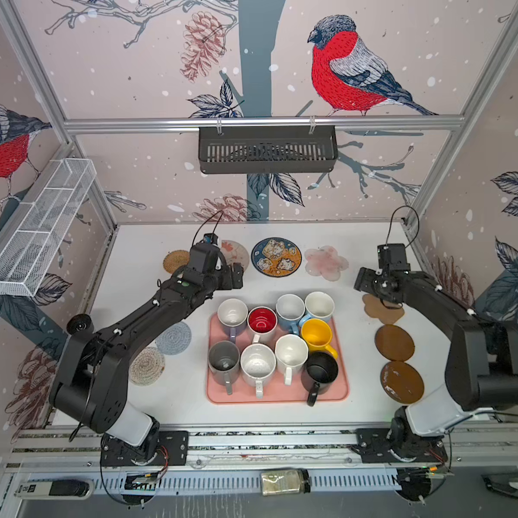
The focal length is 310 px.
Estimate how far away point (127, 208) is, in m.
1.229
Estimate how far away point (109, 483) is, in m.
0.708
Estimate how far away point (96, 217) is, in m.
1.192
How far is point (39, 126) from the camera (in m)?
0.871
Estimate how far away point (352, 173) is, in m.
1.121
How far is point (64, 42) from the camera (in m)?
0.798
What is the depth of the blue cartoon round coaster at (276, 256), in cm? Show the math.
Actual span ~ 18.3 cm
Edges: (251, 256), (302, 256)
Apparent span = 302 - 251 = 51 px
Depth = focal length * actual span / apparent span = 310 * 18.3 / 51 = 111.2 cm
